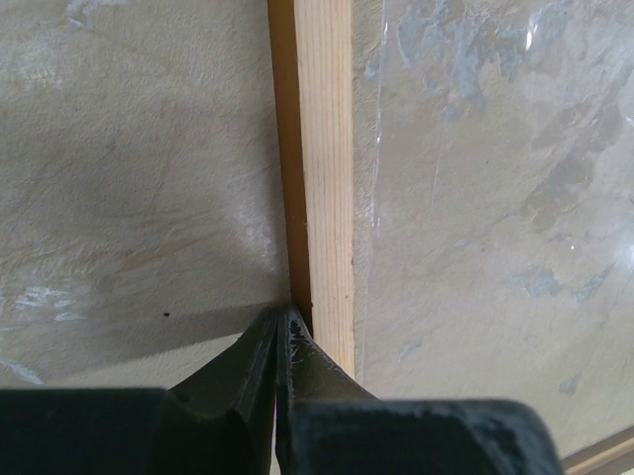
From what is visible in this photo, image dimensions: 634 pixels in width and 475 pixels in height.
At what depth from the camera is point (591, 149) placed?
181 millimetres

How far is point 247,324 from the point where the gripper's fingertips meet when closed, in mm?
12

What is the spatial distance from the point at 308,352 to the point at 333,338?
62 mm

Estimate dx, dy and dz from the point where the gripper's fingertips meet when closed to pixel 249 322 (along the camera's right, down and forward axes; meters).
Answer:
(-0.011, 0.003, 0.000)

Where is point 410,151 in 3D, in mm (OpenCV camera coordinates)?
(32, -29, 146)

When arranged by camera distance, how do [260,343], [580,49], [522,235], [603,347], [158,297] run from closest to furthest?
1. [260,343]
2. [158,297]
3. [580,49]
4. [522,235]
5. [603,347]

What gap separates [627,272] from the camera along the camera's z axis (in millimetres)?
229

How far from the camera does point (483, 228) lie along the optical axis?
0.174 m

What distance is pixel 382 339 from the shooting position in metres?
0.177

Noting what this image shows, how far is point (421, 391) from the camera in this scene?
200 mm

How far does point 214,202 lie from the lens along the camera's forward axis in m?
0.126

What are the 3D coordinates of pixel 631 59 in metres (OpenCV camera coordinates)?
(0.123, -0.069, 0.169)

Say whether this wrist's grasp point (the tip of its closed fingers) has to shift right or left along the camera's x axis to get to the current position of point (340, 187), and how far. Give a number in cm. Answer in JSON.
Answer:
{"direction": "right", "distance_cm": 2.0}

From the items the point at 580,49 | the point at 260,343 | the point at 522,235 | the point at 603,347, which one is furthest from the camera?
the point at 603,347

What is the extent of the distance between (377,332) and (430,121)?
0.084m

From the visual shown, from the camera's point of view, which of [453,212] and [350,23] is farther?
[453,212]

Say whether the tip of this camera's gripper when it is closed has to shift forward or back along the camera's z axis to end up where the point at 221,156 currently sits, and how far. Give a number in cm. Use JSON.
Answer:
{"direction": "back", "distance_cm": 2.6}

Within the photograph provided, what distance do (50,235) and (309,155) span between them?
0.075m

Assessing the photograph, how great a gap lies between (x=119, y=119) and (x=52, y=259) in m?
0.043

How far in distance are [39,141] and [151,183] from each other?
0.093 ft

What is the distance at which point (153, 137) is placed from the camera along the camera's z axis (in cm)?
11.3

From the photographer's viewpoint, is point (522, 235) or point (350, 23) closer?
point (350, 23)

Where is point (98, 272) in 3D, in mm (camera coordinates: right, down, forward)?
(-64, 10, 121)

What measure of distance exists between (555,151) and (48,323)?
19.1 cm

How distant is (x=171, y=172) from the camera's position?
0.388 feet

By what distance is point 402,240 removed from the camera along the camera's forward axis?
16.0 centimetres

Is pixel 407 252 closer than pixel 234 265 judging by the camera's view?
No
